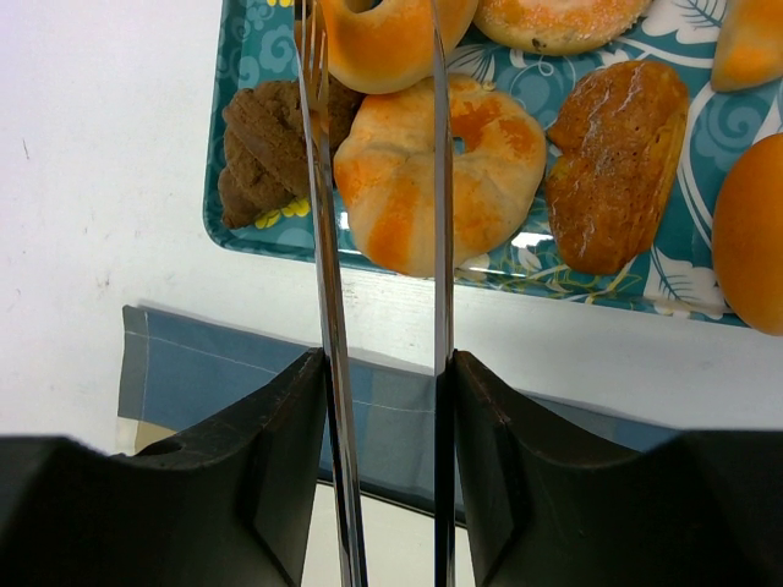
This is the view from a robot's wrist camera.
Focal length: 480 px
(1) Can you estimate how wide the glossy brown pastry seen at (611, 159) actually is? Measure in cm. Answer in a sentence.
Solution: To fit around the glossy brown pastry seen at (611, 159), the fingers should spread 5.3 cm.
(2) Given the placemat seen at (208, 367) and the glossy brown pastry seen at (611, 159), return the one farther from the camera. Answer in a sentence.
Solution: Of the placemat seen at (208, 367) and the glossy brown pastry seen at (611, 159), the one farther from the camera is the placemat.
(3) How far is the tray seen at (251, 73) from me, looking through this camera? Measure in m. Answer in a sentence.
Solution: Looking through the camera, the tray seen at (251, 73) is about 0.312 m away.
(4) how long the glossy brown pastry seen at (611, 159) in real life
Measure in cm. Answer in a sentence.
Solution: A ruler laid along the glossy brown pastry seen at (611, 159) would read about 10.1 cm.
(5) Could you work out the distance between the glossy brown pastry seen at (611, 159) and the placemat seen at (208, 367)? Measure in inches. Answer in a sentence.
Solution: A straight line from the glossy brown pastry seen at (611, 159) to the placemat seen at (208, 367) would be 10.9 in long.
